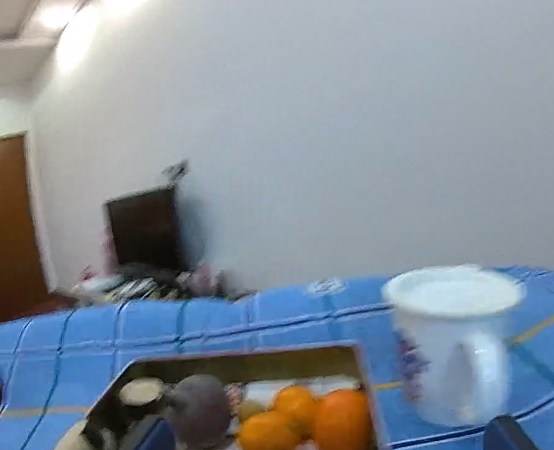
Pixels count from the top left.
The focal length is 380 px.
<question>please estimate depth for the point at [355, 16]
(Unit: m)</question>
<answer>1.224 m</answer>
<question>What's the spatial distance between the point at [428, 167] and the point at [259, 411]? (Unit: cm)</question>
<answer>107.9 cm</answer>
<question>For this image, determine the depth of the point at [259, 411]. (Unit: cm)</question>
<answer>24.6 cm</answer>
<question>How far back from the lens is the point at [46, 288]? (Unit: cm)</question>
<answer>395.6 cm</answer>
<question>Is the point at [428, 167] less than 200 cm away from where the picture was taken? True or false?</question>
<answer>true</answer>
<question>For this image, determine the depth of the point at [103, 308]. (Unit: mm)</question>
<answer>405 mm</answer>
